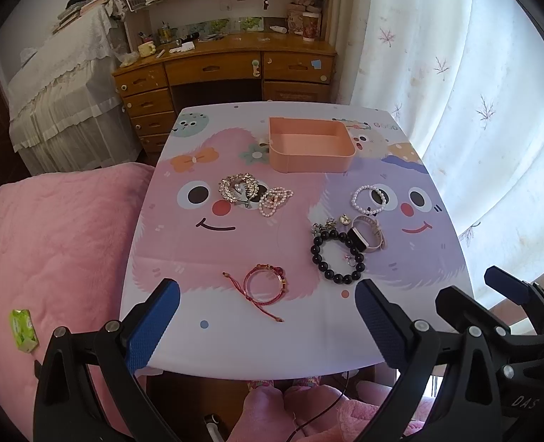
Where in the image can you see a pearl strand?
(274, 201)

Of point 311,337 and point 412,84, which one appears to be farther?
point 412,84

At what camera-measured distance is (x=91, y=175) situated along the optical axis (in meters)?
0.60

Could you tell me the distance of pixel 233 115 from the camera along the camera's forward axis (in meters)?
0.54

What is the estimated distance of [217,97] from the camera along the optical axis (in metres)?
1.03

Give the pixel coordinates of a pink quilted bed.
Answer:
(54,240)

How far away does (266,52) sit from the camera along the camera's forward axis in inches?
30.40

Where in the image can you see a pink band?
[366, 234]

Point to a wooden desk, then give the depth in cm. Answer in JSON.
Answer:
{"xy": [224, 74], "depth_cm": 87.1}

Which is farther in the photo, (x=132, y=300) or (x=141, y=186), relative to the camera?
(x=141, y=186)

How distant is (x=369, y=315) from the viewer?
0.09 meters

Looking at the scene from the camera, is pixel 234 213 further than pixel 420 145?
No

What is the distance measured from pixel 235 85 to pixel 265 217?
91.1 centimetres

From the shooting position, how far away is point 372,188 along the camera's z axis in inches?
16.17

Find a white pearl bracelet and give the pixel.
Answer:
(368, 199)

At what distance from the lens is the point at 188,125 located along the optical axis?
519mm

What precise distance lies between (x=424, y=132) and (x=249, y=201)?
492mm

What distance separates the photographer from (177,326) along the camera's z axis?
0.913 ft

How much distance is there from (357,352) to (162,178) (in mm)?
490

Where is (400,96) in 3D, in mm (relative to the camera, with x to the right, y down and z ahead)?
(398, -378, 503)

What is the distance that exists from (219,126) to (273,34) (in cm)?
97.5

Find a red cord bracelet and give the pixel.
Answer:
[265, 286]

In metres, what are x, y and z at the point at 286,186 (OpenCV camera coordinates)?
(0.028, -0.066, 0.412)
